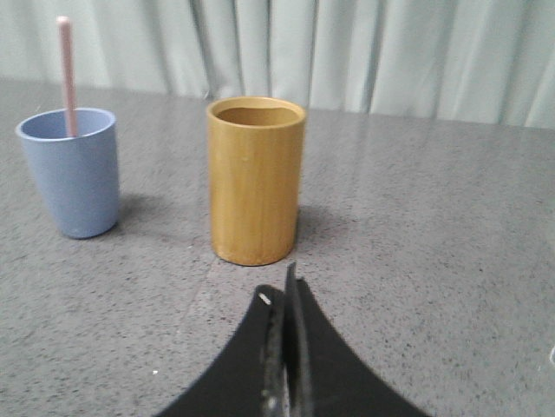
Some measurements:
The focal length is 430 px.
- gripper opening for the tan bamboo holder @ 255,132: 7.6 cm
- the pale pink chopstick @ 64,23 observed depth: 26.8 cm
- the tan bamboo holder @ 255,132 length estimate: 14.9 cm
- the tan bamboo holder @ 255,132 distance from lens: 31.7 cm
